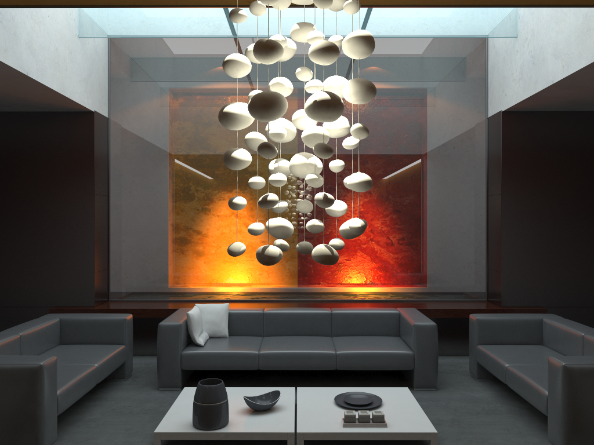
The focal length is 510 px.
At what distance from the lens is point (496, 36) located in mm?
5842

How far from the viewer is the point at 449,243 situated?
677 cm

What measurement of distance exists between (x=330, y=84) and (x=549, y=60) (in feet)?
12.1

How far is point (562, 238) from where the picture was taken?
6.28m

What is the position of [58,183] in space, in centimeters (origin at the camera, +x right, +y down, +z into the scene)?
(-292, -48, 630)

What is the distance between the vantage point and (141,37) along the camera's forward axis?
19.2 ft

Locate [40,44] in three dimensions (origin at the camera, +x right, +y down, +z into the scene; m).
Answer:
(-2.49, -1.73, 5.00)

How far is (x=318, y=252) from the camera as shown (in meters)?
1.98

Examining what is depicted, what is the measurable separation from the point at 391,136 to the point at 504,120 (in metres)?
1.39

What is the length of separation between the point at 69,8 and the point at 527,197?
18.7 feet

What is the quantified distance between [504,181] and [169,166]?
4.25 m

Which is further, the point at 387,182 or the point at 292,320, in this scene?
the point at 387,182

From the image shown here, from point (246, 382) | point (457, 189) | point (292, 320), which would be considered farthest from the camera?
point (457, 189)

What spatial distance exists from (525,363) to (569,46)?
2913mm

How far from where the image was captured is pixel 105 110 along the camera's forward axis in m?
6.70

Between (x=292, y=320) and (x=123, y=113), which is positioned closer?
(x=292, y=320)

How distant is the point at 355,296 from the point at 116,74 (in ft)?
14.1

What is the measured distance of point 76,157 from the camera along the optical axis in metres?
6.29

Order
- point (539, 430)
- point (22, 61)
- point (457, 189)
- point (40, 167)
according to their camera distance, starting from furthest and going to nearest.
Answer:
point (457, 189) → point (40, 167) → point (22, 61) → point (539, 430)

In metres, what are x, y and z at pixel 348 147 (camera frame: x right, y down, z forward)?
(0.23, -0.33, 2.29)

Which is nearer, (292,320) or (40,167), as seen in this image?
(292,320)

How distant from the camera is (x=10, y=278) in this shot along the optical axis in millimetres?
6296

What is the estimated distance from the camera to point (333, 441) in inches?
152
